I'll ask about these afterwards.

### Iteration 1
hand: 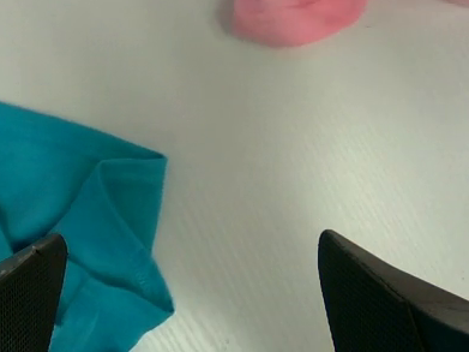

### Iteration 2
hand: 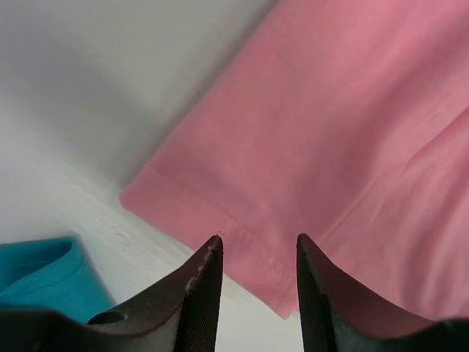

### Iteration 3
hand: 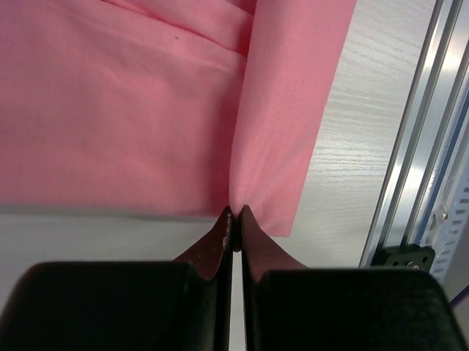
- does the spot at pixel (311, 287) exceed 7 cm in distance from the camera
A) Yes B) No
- B)
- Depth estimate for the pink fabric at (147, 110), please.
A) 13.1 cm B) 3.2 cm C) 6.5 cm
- A)
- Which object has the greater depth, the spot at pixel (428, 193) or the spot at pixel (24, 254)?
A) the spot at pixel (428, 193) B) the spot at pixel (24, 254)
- A)
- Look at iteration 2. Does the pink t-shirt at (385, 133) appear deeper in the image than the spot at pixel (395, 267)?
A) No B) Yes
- A)
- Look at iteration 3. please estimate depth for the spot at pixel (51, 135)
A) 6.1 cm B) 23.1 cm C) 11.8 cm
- C)
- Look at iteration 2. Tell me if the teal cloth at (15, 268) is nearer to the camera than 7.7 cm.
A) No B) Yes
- A)
